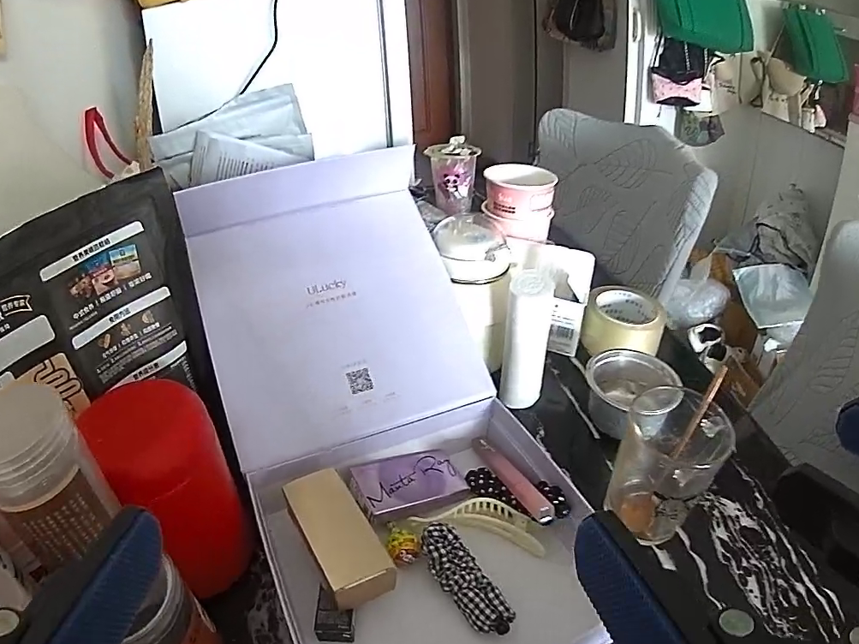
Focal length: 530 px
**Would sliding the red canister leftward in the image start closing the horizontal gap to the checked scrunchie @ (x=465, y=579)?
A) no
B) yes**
A) no

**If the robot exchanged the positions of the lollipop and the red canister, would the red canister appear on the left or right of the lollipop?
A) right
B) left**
A) right

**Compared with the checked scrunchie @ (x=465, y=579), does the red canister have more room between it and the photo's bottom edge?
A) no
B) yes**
B) yes

